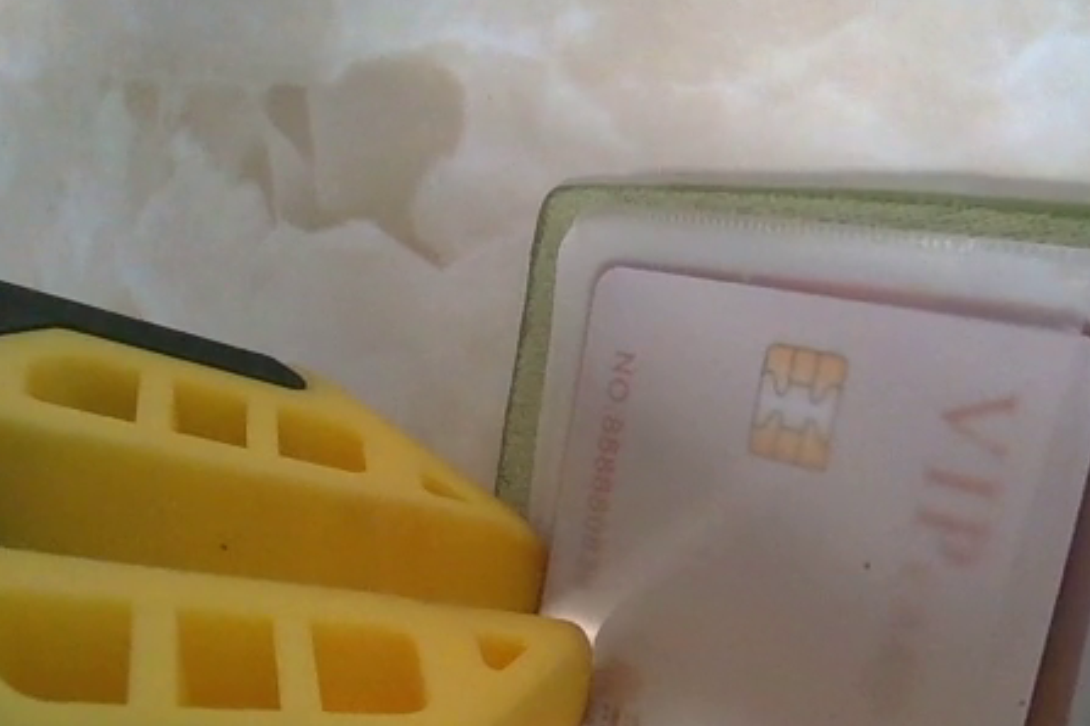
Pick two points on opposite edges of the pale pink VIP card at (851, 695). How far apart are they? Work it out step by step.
Real size ≈ 4.6 cm
Endpoints: (598, 660), (1025, 720)
Size in the image = √((1025 − 598)² + (720 − 660)²) = 431 px
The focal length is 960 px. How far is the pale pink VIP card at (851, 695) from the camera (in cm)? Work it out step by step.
Distance from the camera = focal length × real size ÷ size in the image = 960 × 4.6 ÷ 431 = 10.2 cm
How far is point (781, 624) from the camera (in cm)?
9.9
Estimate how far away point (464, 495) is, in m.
0.111
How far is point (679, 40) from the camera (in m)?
0.112
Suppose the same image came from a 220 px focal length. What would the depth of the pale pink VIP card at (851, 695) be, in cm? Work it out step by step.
Distance from the camera = focal length × real size ÷ size in the image = 220 × 4.6 ÷ 431 = 2.3 cm
